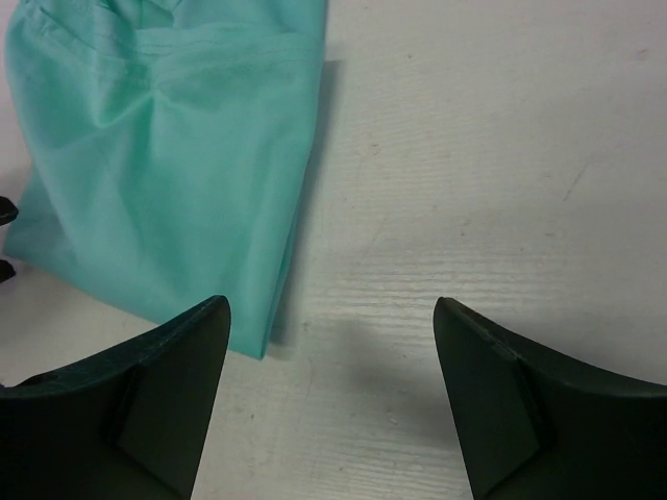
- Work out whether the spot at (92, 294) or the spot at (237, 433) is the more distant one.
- Looks like the spot at (92, 294).
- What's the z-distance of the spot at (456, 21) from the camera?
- About 19.3 cm from the camera.
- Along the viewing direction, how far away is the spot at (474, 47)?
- The depth is 18.7 cm.
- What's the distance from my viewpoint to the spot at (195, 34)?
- Its depth is about 23.6 cm.
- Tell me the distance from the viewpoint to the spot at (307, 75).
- Its depth is about 20.3 cm.
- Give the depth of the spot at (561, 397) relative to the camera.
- Close to 6.4 cm.
